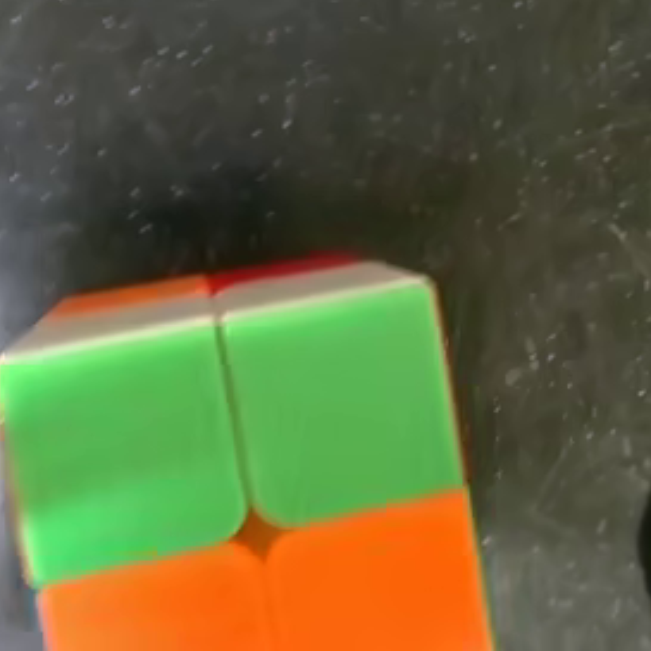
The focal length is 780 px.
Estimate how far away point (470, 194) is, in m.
0.142
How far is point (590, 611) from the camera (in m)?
0.146
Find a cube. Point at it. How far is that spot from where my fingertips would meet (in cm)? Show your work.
Where the fingertips would meet: at (308, 469), depth ≈ 9.9 cm
Cube: at (327, 332), depth ≈ 9.5 cm
Ahead = object depth - fingertip depth = 9.5 - 9.9 = -0.4 cm
Right of the fingertips ≈ 0.2 cm
Down from the fingertips ≈ -1.8 cm
Straight-line distance = √(ahead² + right² + down²) = √((-0.4)² + 0.2² + (-1.8)²) = 1.9 cm
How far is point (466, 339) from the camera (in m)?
0.142
